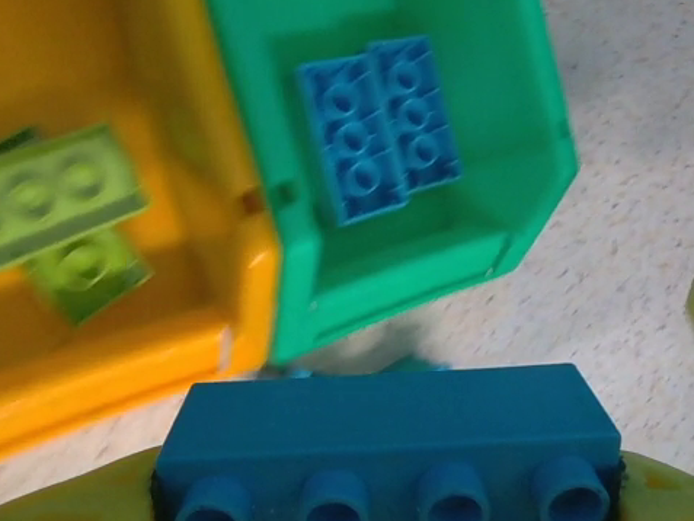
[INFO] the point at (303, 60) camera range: 25 cm
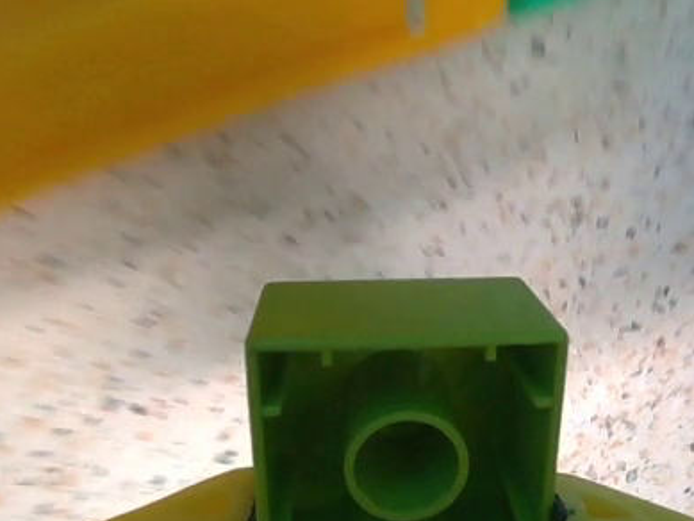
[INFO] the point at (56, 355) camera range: 14 cm
